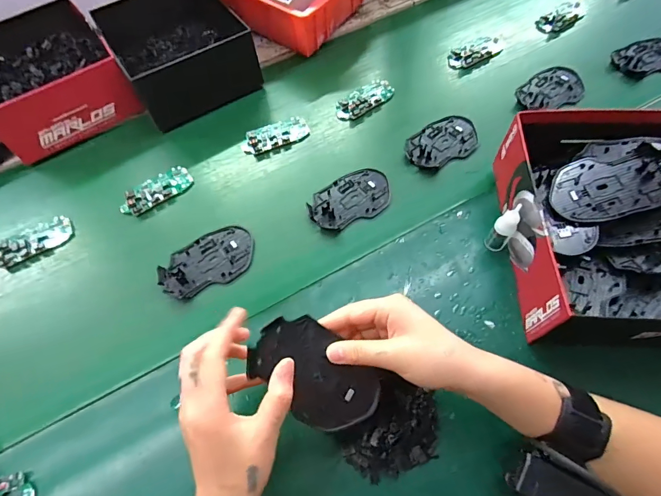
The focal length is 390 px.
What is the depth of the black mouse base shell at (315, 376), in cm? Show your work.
Endpoints: (261, 329), (366, 419)
Real span: about 11.8 cm
Span in pixels = sqrt((366 - 261)^2 + (419 - 329)^2) = 138 px
Depth = focal length * real span / span in pixels = 390 * 11.8 / 138 = 33.3 cm
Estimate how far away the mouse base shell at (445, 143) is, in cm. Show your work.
Endpoints: (407, 158), (475, 128)
Real span: about 10.4 cm
Span in pixels = sqrt((475 - 407)^2 + (158 - 128)^2) = 74 px
Depth = focal length * real span / span in pixels = 390 * 10.4 / 74 = 54.8 cm
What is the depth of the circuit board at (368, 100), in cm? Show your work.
Endpoints: (336, 116), (390, 85)
Real span: about 9.6 cm
Span in pixels = sqrt((390 - 336)^2 + (116 - 85)^2) = 62 px
Depth = focal length * real span / span in pixels = 390 * 9.6 / 62 = 60.4 cm
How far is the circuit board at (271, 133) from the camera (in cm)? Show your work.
Endpoints: (240, 148), (308, 125)
Real span: about 10.5 cm
Span in pixels = sqrt((308 - 240)^2 + (148 - 125)^2) = 72 px
Depth = focal length * real span / span in pixels = 390 * 10.5 / 72 = 56.9 cm
